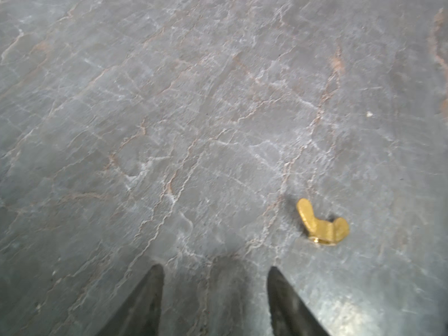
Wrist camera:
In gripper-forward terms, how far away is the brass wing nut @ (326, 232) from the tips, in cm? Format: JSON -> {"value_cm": 2.4}
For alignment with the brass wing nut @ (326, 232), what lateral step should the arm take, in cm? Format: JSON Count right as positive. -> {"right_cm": 6.9}
